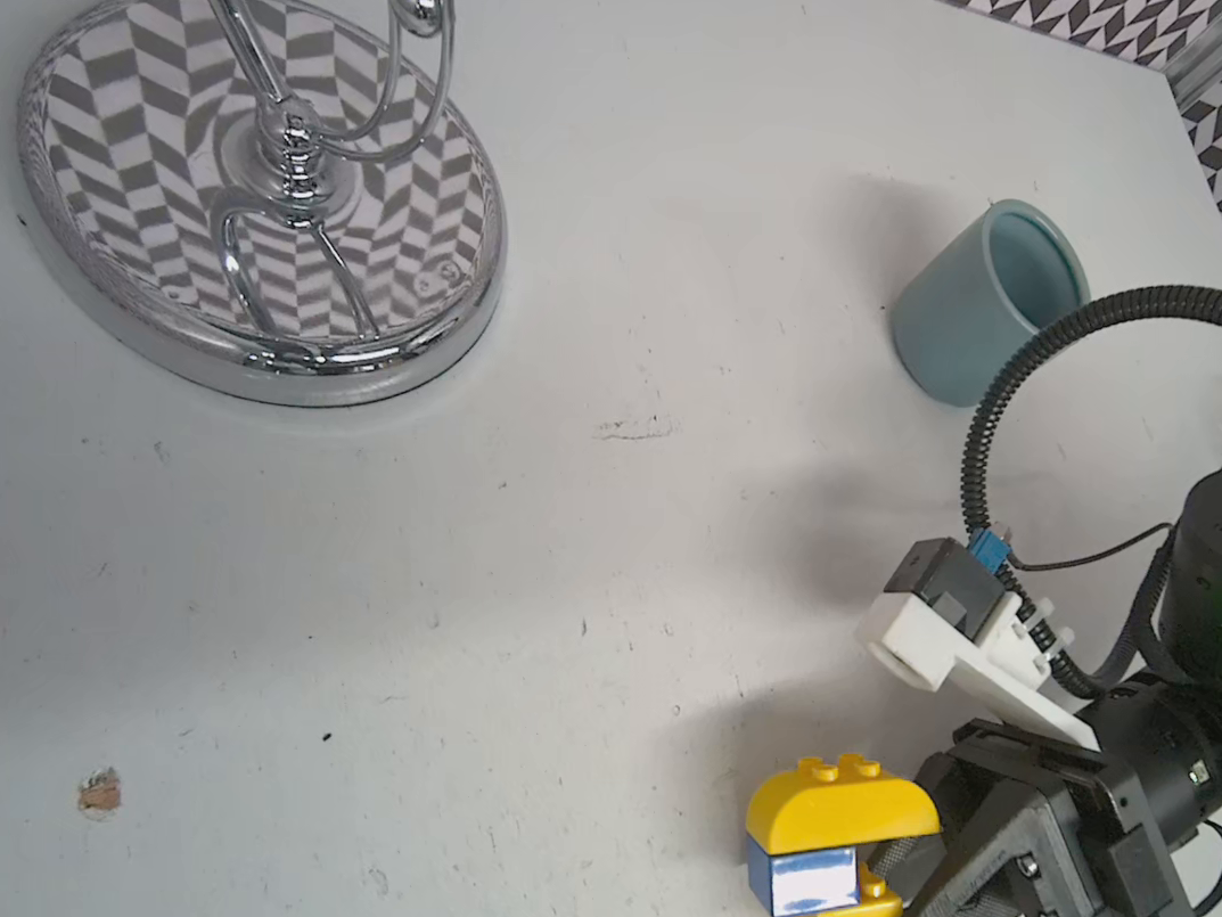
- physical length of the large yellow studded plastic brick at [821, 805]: 0.06 meters.
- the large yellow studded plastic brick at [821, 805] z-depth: 0.26 meters.
